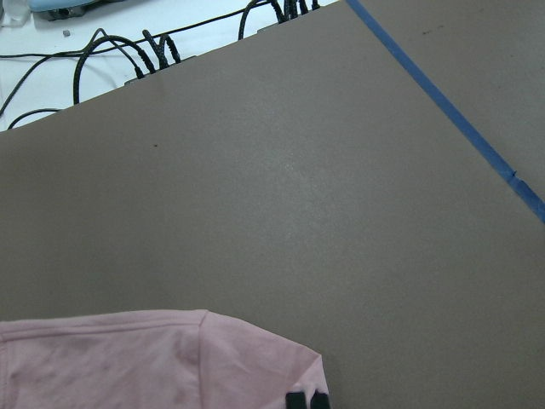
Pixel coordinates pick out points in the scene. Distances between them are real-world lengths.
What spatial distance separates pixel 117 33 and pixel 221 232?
421mm

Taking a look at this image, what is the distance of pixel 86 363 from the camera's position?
0.767 ft

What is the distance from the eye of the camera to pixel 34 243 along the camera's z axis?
27.8 cm

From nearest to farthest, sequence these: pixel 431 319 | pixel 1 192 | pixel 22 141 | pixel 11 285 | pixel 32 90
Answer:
pixel 431 319 → pixel 11 285 → pixel 1 192 → pixel 22 141 → pixel 32 90

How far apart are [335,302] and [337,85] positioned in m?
0.18

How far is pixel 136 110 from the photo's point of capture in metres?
0.33

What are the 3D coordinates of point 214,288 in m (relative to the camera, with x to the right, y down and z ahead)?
(-0.038, 0.054, 0.250)

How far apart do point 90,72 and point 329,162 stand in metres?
0.39

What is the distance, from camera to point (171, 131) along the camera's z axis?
318 mm

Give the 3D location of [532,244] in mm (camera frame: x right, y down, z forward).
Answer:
(162, 26, 245)

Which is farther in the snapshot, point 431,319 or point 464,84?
point 464,84

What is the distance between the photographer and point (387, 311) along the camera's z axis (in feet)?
0.77

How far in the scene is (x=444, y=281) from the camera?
239mm

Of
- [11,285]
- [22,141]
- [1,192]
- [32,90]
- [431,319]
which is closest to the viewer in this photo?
[431,319]

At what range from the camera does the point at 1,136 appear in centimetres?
33.0

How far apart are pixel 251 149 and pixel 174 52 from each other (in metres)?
0.20

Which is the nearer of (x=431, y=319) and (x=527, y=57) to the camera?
(x=431, y=319)

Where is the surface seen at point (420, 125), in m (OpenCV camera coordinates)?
(0.111, -0.059, 0.298)

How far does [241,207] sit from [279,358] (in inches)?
4.09

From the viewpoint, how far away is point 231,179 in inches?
11.42

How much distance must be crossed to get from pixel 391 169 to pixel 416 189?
0.02 metres

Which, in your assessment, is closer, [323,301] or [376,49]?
[323,301]

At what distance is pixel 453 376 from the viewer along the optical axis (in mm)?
214
